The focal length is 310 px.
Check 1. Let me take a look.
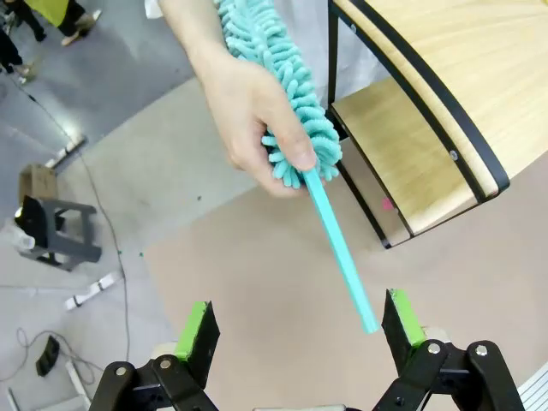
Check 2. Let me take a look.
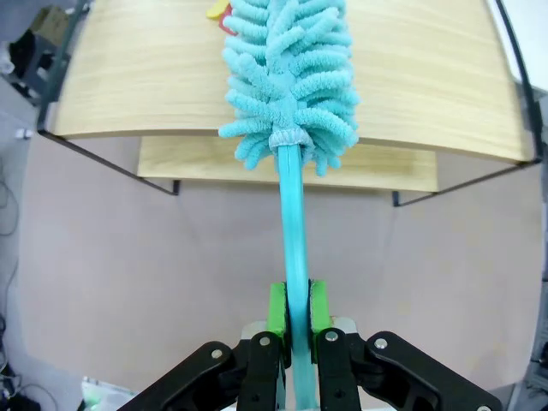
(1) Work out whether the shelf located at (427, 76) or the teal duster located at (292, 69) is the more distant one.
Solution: The shelf
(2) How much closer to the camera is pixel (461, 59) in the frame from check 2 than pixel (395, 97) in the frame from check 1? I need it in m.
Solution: 0.179m
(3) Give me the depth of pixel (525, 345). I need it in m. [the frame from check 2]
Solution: About 0.501m
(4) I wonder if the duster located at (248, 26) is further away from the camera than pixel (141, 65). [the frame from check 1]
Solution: No
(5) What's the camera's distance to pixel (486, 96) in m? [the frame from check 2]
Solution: About 0.197m
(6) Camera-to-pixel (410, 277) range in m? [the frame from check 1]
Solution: About 0.481m
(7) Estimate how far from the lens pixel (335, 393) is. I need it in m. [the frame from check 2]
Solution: About 0.080m
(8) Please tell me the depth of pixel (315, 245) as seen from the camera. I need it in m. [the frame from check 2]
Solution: About 0.529m
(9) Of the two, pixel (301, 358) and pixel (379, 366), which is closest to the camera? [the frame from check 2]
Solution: Pixel (379, 366)
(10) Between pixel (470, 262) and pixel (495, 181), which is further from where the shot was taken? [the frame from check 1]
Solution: Pixel (470, 262)
